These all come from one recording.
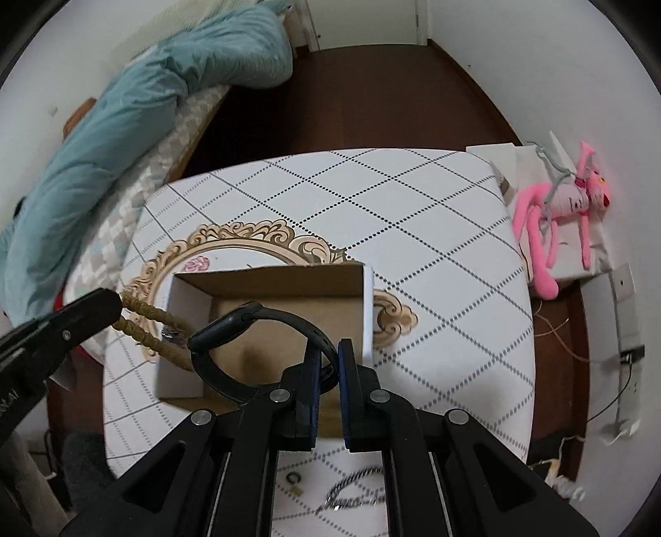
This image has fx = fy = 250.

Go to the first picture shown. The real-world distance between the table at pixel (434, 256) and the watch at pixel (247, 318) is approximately 19.0 cm.
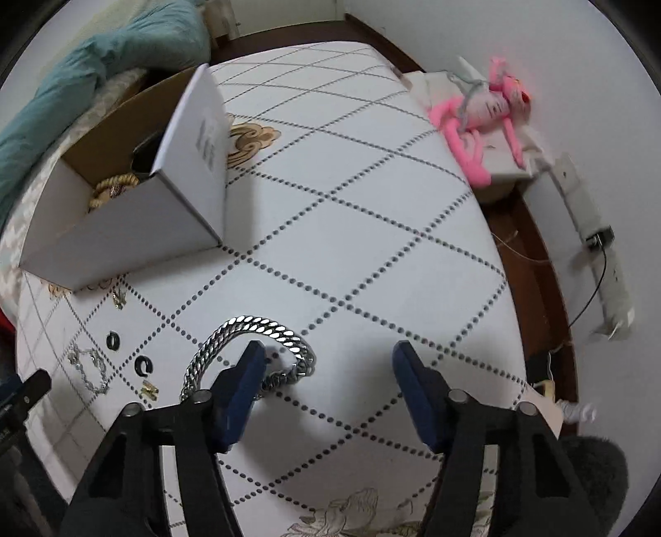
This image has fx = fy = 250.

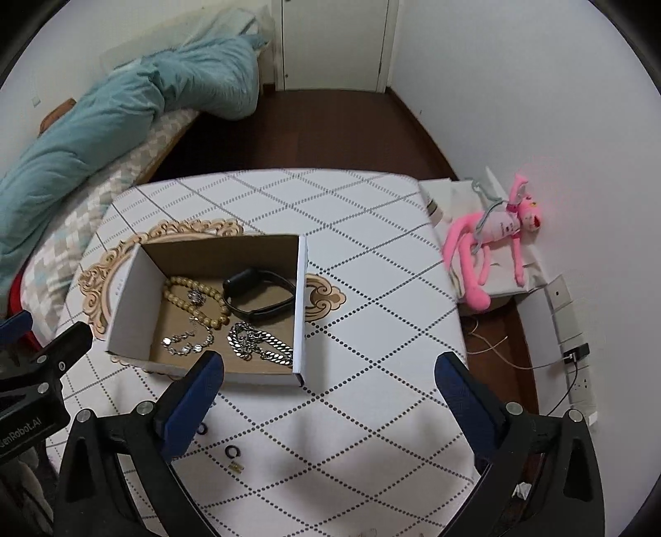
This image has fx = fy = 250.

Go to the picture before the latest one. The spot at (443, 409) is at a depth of 6.8 cm.
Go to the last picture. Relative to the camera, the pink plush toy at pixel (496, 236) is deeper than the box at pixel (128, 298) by 41.3 cm.
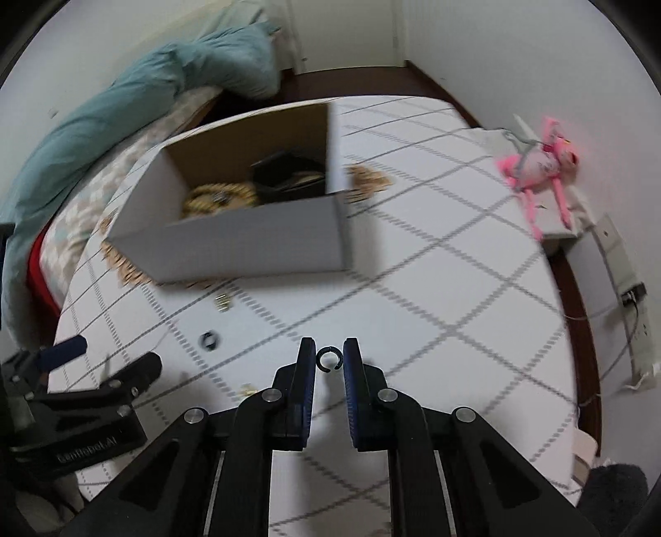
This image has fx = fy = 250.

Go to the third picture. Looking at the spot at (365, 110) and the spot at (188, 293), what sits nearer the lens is the spot at (188, 293).
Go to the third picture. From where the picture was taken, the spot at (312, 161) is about 111.2 cm away.
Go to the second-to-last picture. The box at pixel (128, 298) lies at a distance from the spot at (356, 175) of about 35.2 cm.
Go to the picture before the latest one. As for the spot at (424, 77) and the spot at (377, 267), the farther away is the spot at (424, 77).
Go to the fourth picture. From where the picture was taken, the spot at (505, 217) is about 18.0 cm away.
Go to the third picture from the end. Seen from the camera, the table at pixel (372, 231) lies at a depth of 14.4 cm.
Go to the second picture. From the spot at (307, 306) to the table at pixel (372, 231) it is 5.6 cm.
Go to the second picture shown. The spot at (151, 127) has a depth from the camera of 14.5 cm.
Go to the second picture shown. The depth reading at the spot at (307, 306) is 13.3 cm.
